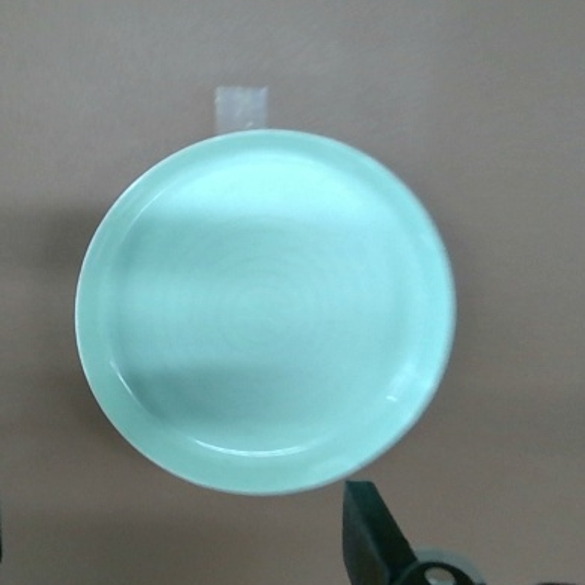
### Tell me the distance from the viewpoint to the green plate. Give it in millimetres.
297 millimeters

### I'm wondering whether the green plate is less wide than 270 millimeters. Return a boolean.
True

